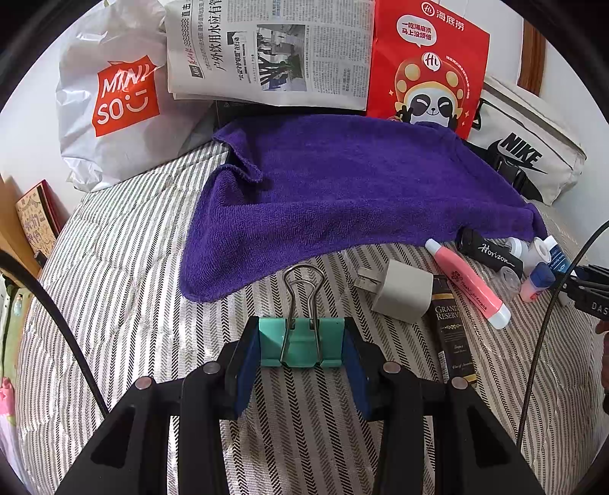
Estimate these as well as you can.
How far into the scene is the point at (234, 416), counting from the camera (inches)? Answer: About 2.4 inches.
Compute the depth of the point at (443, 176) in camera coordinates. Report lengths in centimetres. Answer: Looks like 24.1 centimetres.
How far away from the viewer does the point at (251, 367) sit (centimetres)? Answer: Around 8.7 centimetres.
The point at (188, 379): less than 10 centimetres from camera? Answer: Yes.
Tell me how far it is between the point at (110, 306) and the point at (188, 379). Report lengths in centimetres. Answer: Best guess: 11.7 centimetres.
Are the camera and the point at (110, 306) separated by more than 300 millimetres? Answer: No.
